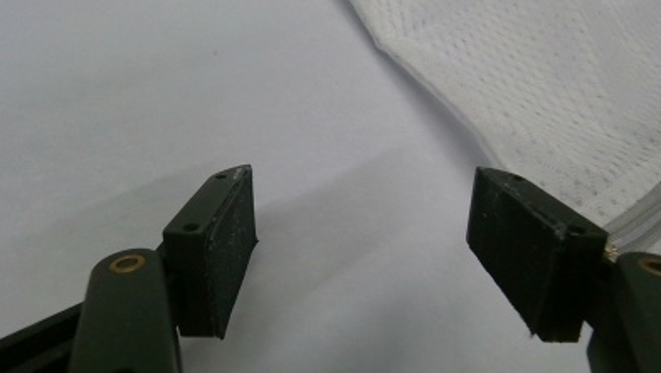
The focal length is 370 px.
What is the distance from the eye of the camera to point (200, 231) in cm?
7.0

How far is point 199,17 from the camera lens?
171 mm

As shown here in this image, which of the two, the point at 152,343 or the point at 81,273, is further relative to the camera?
the point at 81,273

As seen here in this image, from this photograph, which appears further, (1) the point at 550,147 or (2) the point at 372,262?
(1) the point at 550,147

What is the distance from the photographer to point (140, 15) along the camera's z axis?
6.45 inches

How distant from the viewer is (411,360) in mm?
136

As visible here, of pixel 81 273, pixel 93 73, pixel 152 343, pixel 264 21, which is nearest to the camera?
pixel 152 343

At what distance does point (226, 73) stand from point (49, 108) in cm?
7.0

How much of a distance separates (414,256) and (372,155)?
4.8cm

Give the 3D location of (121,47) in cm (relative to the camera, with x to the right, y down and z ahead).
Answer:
(-9.0, -6.0, 15.6)

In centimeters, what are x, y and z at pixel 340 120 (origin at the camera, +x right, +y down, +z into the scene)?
(0.5, -3.1, 16.8)

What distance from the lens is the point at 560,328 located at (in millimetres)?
74

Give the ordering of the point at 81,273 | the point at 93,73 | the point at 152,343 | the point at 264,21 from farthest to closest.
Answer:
1. the point at 264,21
2. the point at 93,73
3. the point at 81,273
4. the point at 152,343

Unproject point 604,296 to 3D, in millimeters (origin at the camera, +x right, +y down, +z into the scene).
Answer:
(51, 20, 68)

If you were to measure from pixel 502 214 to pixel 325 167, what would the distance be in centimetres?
8.2

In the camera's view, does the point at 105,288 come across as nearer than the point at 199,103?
Yes

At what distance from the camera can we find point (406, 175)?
0.165m

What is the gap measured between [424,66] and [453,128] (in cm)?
3.5

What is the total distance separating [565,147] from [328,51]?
130 millimetres

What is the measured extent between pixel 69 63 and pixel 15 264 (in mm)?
82

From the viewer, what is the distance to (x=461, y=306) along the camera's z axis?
148mm

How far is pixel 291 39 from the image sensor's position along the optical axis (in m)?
0.179

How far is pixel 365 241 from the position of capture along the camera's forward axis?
0.149 meters
